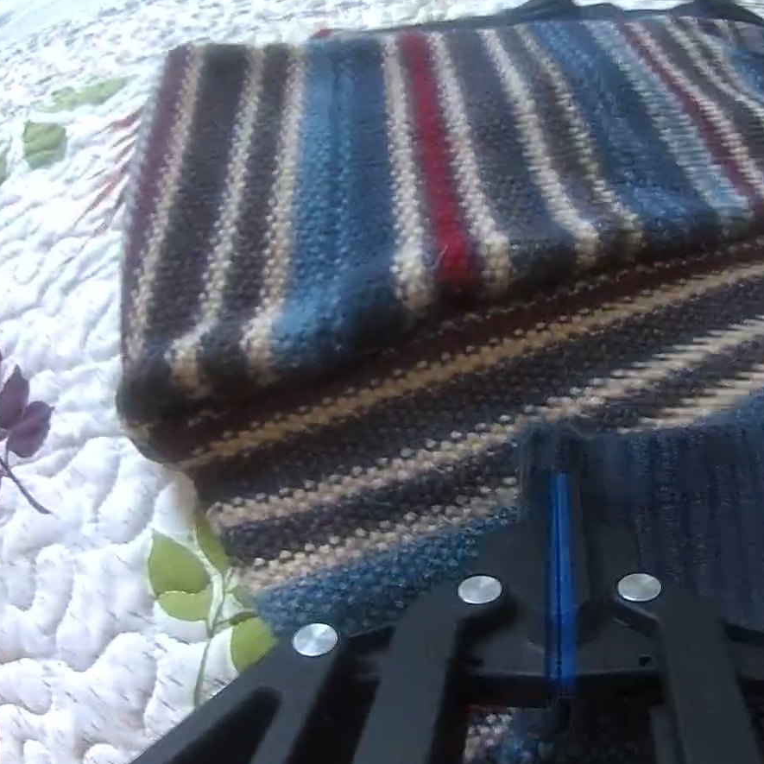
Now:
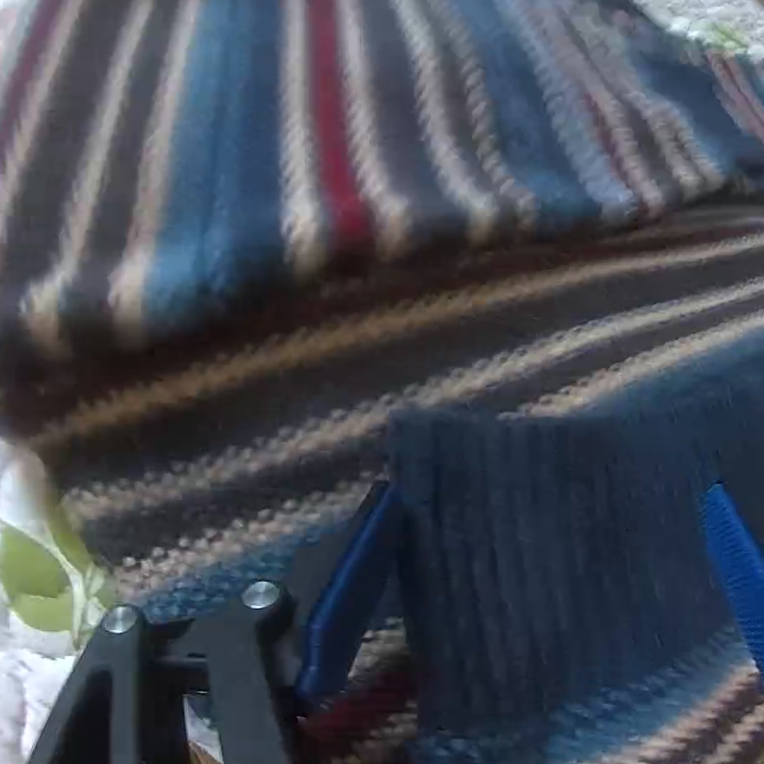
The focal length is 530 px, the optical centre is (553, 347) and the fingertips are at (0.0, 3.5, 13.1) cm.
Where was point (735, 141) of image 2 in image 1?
out of view
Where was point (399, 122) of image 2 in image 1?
[504, 162]
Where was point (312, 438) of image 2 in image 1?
[432, 458]
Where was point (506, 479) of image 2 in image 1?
[620, 491]
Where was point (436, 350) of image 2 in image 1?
[554, 371]
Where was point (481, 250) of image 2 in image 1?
[592, 273]
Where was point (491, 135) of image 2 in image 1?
[597, 162]
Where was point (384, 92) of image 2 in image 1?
[488, 136]
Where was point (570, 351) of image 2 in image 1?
[694, 363]
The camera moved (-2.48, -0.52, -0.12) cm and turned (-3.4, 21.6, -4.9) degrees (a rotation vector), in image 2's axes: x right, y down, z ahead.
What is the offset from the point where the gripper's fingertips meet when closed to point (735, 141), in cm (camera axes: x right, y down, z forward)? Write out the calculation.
Match in image 1: out of view, so can't triangulate
Depth ≈ 28.7 cm
Right of the camera ≈ 10.9 cm
Down from the camera ≈ -12.3 cm
From the fingertips = (right, down, depth) - fingertips = (10.9, -12.3, 28.7) - (0.0, 3.5, 13.1) = (10.9, -15.8, 15.6) cm
Between the fingers? no
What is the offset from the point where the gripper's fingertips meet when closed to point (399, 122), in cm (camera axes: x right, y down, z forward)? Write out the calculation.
Match in image 1: (504, 162)
Lens distortion: too large to triangulate
Depth ≈ 15.9 cm
Right of the camera ≈ -5.1 cm
Down from the camera ≈ -7.5 cm
From the fingertips = (right, down, depth) - fingertips = (-5.1, -7.5, 15.9) - (0.0, 3.5, 13.1) = (-5.1, -11.0, 2.8) cm
Between the fingers? no
